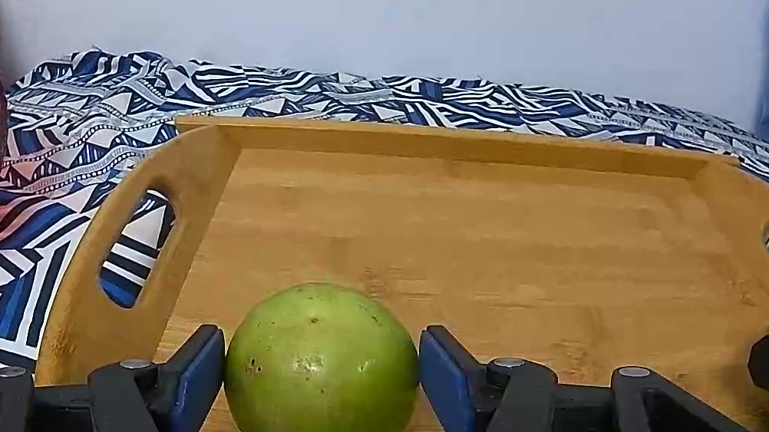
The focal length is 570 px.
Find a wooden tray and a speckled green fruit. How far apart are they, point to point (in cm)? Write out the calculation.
Wooden tray: at (573, 255), depth ≈ 26.4 cm
Speckled green fruit: at (321, 370), depth ≈ 13.2 cm
Offset across the image ≈ 12.5 cm
Depth offset = 26.4 - 13.2 = 13.2 cm
Total distance = sqrt(offset across the image^2 + depth offset^2) = sqrt(12.5^2 + 13.2^2) = 18.2 cm
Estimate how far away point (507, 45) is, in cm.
56.8
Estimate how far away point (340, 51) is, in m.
0.584
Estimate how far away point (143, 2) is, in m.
0.566
